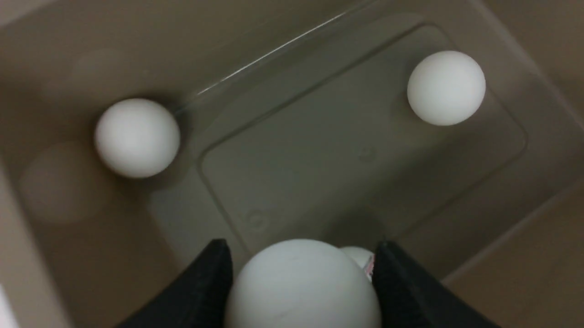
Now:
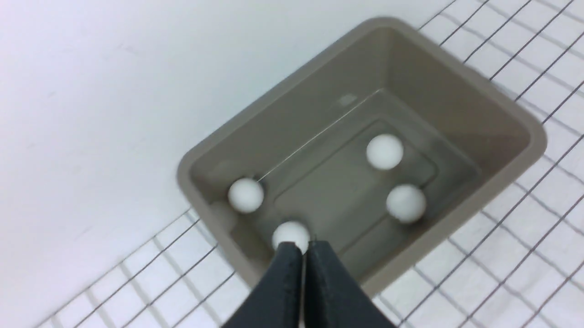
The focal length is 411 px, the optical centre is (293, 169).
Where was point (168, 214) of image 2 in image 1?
out of view
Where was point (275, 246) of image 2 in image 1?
[193, 258]
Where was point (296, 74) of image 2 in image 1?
out of view
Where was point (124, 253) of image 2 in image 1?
out of view
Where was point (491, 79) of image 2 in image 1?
out of view
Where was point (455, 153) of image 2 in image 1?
[568, 113]
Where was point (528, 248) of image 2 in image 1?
out of view
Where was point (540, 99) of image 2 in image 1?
out of view
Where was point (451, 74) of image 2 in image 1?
out of view
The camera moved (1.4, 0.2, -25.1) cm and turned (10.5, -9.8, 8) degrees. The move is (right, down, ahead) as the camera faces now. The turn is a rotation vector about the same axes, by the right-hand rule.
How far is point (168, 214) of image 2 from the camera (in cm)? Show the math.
Same point in image 1: out of view, so can't triangulate
Estimated depth: about 49.0 cm
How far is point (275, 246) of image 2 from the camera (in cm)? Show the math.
Same point in image 1: (193, 258)
Lens distortion: small
Corrected for the turn = (193, 258) rotated by (-10.5, 9.8, -8) degrees = (280, 347)
Disparity in y = 347 - 246 = 101 px
Pixels from centre = 347 - 169 = 178 px
Depth = (focal length * move down - pixels from centre * move ahead) / disparity = (411 * 0.2 - 178 * (-25.1)) / 101 = (82.2 - (-4467.8)) / 101 = 4550 / 101 = 45.0 cm
